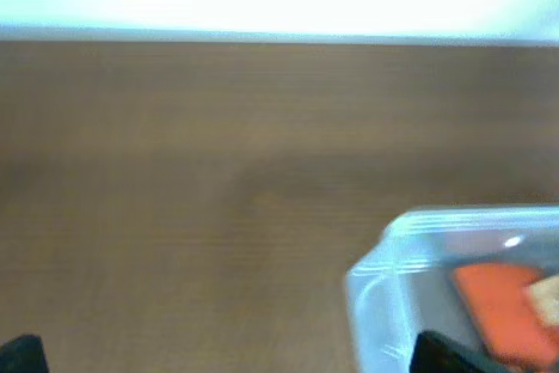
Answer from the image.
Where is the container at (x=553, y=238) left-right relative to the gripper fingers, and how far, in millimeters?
right by 249 mm
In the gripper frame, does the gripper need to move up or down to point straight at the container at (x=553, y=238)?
down
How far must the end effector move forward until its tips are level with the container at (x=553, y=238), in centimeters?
roughly 18.8 cm
